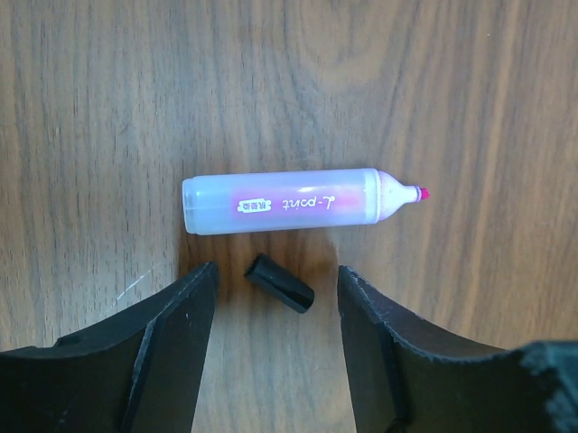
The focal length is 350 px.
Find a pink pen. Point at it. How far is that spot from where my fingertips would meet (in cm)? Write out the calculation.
Where the fingertips would meet: at (275, 277), depth ≈ 14.8 cm
Pink pen: at (257, 202), depth ≈ 13.7 cm
Ahead = object depth - fingertip depth = 13.7 - 14.8 = -1.1 cm
Right of the fingertips ≈ -0.6 cm
Down from the fingertips ≈ -3.1 cm
Distance = √(ahead² + right² + down²) = √((-1.1)² + (-0.6)² + (-3.1)²) = 3.3 cm
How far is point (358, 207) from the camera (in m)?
0.144
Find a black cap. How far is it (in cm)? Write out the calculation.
Pixel: (274, 279)
Edges: (252, 264), (312, 304)
Apparent size = √((312 - 252)² + (304 - 264)²) = 72 px
Real size ≈ 3.2 cm
Distance from the camera = focal length × real size / apparent size = 350 × 3.2 / 72 = 15.6 cm
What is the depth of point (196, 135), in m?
0.143
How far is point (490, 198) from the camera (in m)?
0.168
